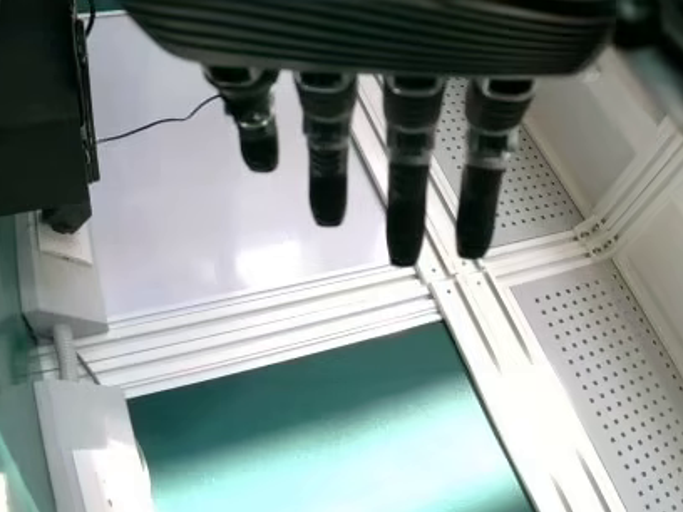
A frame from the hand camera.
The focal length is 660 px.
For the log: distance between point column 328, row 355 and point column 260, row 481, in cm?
18.0 centimeters
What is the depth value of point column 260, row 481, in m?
0.706 meters
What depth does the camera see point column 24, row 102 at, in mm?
439 millimeters
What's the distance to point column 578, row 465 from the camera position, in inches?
29.5 inches
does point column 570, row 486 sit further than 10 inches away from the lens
Yep
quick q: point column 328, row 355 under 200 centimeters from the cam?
Yep
